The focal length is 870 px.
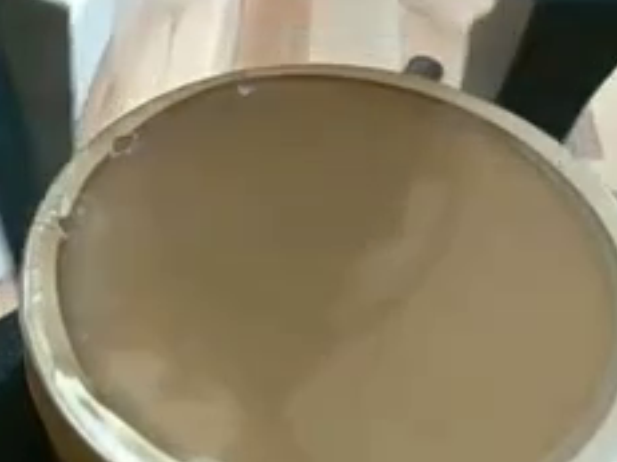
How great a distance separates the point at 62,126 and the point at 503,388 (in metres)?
0.123

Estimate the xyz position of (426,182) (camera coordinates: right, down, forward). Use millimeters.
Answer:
(13, -5, 95)

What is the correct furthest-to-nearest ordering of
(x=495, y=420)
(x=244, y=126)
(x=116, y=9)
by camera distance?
(x=116, y=9) > (x=244, y=126) > (x=495, y=420)

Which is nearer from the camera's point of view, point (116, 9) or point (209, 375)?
point (209, 375)

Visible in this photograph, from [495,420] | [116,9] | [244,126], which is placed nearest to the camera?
[495,420]

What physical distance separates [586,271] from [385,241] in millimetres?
20

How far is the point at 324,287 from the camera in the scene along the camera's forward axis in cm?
8.7

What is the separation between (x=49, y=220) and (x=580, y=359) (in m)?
0.053

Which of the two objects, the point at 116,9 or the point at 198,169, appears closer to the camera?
the point at 198,169

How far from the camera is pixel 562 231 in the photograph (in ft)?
0.299

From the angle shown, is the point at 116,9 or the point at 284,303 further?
the point at 116,9

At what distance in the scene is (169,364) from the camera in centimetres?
7.9

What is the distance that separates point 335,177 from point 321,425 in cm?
2.9

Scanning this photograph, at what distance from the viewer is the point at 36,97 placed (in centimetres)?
16.5

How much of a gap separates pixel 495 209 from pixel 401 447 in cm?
3.0

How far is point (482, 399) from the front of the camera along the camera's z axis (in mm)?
79

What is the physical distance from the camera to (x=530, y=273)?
8.9 centimetres

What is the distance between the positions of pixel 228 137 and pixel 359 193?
0.016 meters

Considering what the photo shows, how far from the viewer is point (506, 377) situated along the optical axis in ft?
0.265

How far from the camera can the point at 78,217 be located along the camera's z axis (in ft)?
0.289

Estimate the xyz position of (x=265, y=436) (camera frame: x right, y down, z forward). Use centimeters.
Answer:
(-0.4, 1.7, 7.5)

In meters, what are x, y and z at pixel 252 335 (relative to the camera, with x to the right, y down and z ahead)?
(-0.006, 0.010, 0.083)

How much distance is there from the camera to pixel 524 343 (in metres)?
0.084
